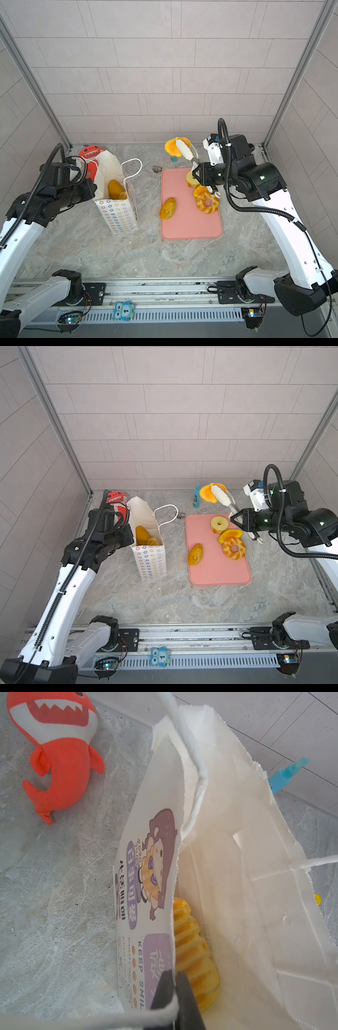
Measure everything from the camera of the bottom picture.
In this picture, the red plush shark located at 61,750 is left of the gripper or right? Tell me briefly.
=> Going by the photo, left.
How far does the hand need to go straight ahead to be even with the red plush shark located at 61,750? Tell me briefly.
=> The red plush shark located at 61,750 is 0.280 m ahead.
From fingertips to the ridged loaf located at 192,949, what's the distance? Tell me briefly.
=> It measures 0.113 m.
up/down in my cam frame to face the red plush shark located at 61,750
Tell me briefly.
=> Direction: up.
